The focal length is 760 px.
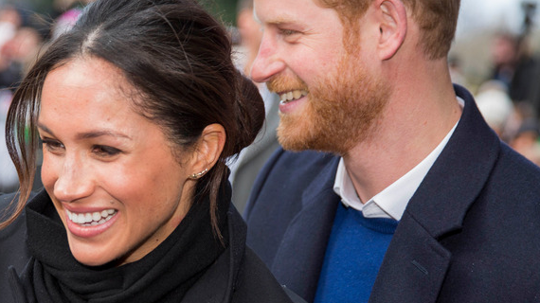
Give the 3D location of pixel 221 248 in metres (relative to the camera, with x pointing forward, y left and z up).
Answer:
(2.47, 0.16, -0.32)

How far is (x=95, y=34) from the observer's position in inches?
90.1

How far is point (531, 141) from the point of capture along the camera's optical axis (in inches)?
293

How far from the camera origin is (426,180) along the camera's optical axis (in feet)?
8.27

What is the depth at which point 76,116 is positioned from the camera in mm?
2142

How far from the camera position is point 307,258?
2.80 m

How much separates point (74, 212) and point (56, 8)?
8.95 m

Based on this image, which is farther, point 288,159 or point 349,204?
point 288,159

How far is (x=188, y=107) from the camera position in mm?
2320

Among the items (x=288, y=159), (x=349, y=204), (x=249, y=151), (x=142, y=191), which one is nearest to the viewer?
(x=142, y=191)

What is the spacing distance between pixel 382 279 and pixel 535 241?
0.49m

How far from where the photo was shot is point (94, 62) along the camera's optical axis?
2.22 metres

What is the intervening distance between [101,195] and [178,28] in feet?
1.88

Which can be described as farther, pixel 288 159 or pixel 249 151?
pixel 249 151

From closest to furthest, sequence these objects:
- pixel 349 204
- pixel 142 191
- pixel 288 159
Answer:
pixel 142 191
pixel 349 204
pixel 288 159

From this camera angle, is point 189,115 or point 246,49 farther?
point 246,49

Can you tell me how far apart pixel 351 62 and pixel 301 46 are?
182 mm

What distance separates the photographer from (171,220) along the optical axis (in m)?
2.45

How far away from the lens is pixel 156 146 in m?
2.25

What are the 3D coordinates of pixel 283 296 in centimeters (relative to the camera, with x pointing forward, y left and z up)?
(243, -4, -46)

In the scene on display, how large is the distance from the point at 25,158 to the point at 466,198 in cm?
143

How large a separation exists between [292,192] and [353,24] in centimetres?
83

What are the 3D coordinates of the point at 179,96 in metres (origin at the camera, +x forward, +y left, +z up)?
(2.30, 0.27, 0.17)
